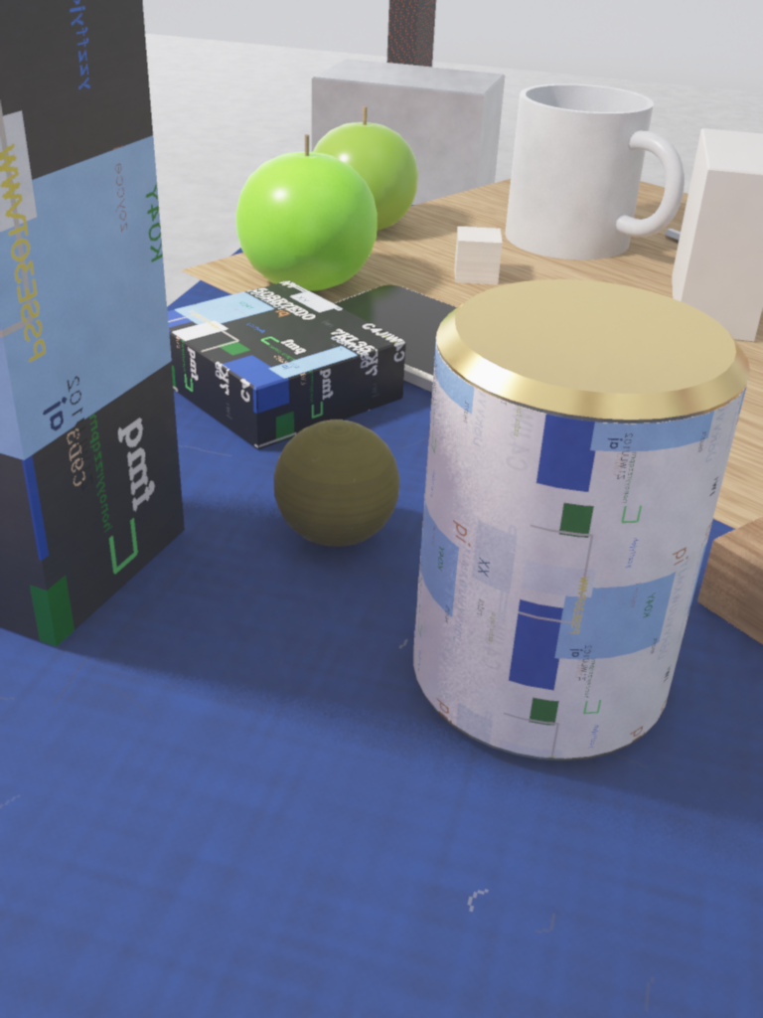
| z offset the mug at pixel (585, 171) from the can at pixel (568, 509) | 34.9 cm |
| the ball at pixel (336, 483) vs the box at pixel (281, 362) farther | The box |
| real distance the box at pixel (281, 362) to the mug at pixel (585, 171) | 26.1 cm |
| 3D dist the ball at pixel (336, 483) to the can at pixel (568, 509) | 11.4 cm |
